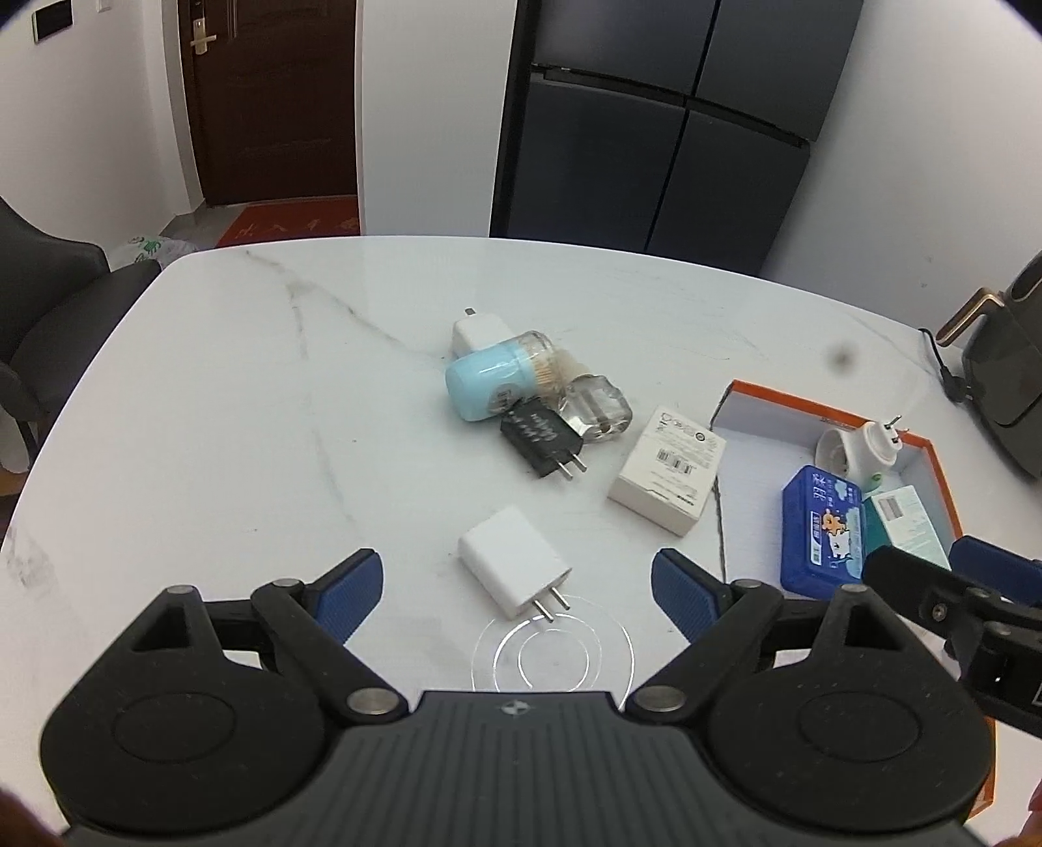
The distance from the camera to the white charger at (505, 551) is 25.3 cm.
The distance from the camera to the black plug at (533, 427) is 31.1 cm.
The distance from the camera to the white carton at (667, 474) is 29.7 cm.
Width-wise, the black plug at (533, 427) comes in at 5.0 cm.
